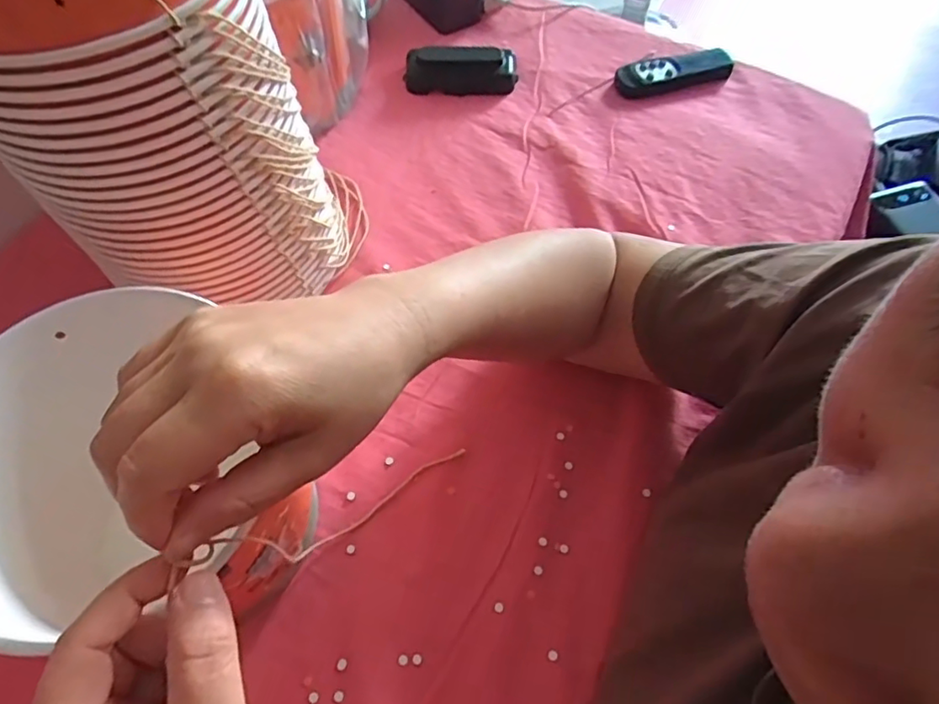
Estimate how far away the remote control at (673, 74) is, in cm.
56.8
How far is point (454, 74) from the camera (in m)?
0.552
